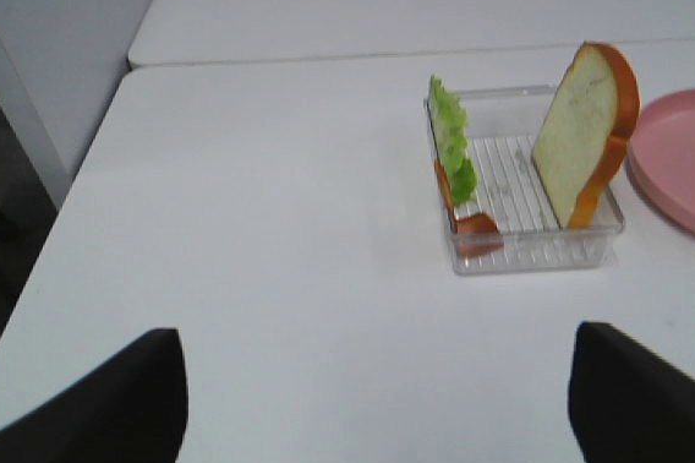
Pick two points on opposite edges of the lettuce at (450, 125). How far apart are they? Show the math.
Actual size ≈ 10.5 cm
Opposite edges: (442, 84), (465, 202)
Size in the image = √((465 − 442)² + (202 − 84)²) = 120 px
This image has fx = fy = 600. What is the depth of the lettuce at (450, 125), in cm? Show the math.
Depth = focal length × actual size ÷ size in the image = 600 × 10.5 ÷ 120 = 52.5 cm
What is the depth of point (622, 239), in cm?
51.5
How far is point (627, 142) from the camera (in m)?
0.453
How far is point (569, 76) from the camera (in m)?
0.515
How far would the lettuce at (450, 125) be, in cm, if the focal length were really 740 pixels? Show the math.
Depth = focal length × actual size ÷ size in the image = 740 × 10.5 ÷ 120 = 64.8 cm
